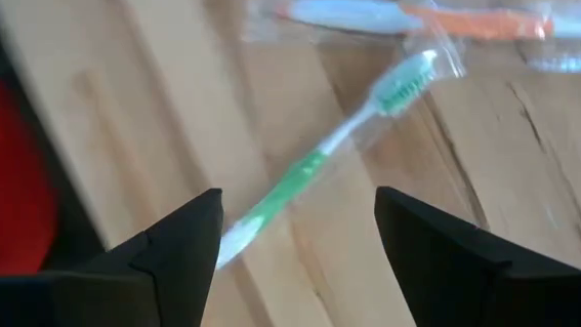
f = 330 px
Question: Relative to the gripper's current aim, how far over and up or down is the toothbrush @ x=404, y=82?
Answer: right: 4.6 cm and up: 2.9 cm

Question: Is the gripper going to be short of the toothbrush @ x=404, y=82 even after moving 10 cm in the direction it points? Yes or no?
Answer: no

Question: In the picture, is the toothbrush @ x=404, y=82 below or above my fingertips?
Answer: above

